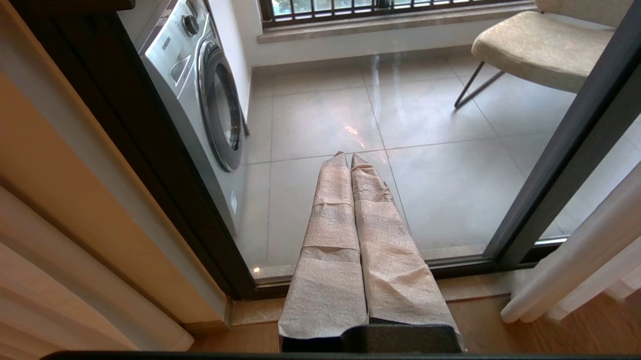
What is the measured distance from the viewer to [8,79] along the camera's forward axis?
41.3cm

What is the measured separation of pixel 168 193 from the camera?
724 mm

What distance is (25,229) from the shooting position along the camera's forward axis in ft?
1.821

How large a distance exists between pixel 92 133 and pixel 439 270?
1.104 metres

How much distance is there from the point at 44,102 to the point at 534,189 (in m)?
1.053

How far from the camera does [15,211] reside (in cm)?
53.5

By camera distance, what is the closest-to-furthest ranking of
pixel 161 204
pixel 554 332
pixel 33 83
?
1. pixel 33 83
2. pixel 161 204
3. pixel 554 332

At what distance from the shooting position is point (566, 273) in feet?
2.720

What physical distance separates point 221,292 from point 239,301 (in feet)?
0.363

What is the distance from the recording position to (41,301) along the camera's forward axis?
0.638 metres

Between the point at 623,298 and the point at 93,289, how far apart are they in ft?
5.357

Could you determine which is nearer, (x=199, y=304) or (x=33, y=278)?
(x=33, y=278)

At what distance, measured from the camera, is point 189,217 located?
2.621ft

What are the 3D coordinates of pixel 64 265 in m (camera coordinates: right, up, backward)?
(-0.510, -0.139, -0.640)

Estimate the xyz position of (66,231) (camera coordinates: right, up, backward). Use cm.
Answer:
(-52.3, -7.3, -65.9)

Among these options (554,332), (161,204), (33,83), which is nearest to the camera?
(33,83)

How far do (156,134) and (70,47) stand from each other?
7.10 inches

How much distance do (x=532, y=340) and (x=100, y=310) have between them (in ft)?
4.119

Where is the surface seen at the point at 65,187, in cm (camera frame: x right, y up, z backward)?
(-45.1, 1.3, -56.5)

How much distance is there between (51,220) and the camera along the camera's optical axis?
63.1 centimetres

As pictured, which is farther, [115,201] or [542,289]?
[542,289]

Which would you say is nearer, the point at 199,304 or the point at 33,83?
the point at 33,83

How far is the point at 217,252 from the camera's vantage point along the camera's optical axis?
931mm
